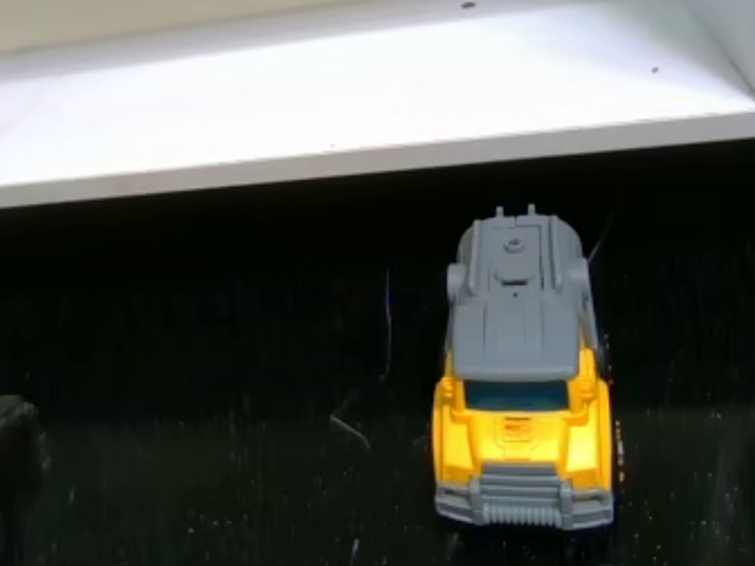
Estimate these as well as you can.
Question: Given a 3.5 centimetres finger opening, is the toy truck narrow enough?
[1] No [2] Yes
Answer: [1] No

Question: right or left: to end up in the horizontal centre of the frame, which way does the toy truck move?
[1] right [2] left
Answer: [2] left

